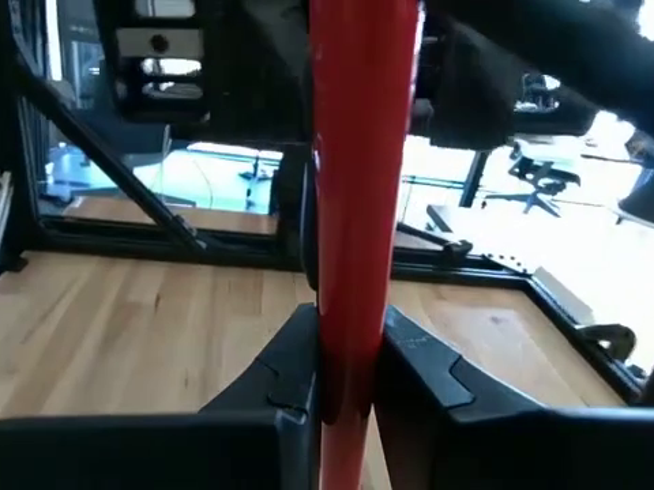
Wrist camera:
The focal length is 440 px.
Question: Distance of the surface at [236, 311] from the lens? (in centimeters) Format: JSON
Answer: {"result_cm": 53.1}

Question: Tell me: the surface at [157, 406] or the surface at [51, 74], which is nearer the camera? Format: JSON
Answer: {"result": "surface at [157, 406]"}

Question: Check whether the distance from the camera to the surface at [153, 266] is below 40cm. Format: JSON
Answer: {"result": false}

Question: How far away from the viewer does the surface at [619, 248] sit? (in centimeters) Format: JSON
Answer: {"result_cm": 107.8}

